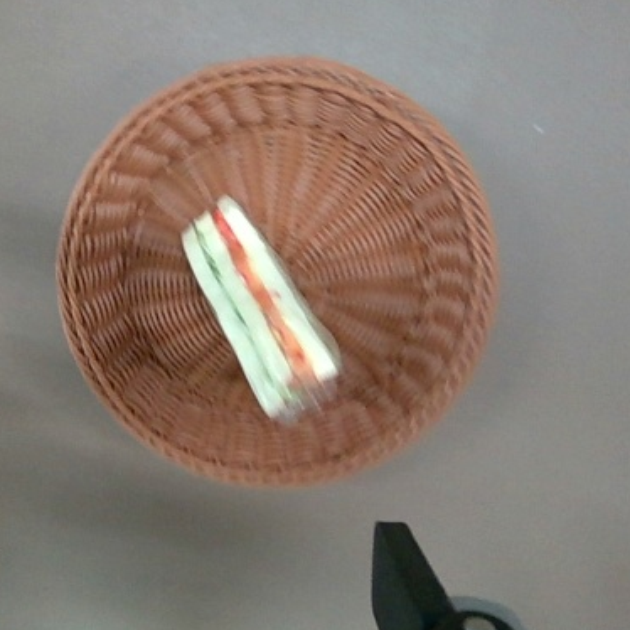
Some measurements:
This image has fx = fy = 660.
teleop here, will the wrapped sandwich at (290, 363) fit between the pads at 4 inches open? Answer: Yep
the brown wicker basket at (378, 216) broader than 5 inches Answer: Yep
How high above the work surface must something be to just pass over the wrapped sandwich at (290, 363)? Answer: 4.9 inches
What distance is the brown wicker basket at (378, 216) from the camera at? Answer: 18.1 inches
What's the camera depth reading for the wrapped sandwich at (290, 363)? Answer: 15.1 inches
